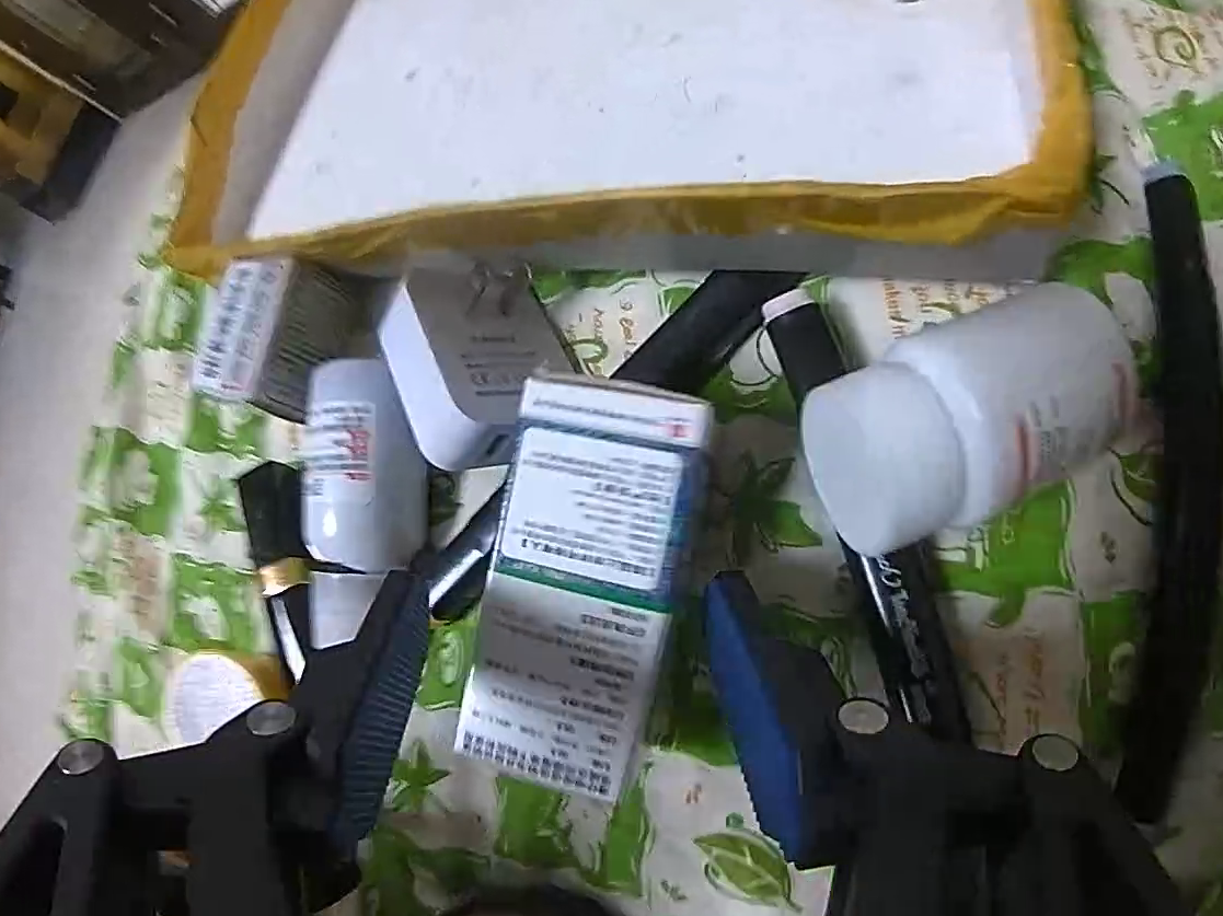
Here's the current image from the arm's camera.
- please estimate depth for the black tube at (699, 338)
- Approximately 15.3 centimeters
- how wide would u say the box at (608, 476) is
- Approximately 3.2 centimeters
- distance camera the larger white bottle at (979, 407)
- Approximately 9.0 centimeters
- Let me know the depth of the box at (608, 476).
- Approximately 11.4 centimeters
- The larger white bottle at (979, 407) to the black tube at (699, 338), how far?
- Approximately 7.3 centimeters
